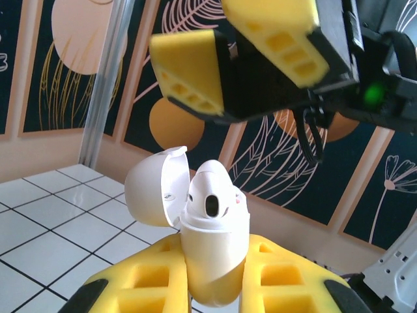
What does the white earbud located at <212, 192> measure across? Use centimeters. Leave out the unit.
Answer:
1.4
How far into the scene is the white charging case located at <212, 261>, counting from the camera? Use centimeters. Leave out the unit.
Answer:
7.1
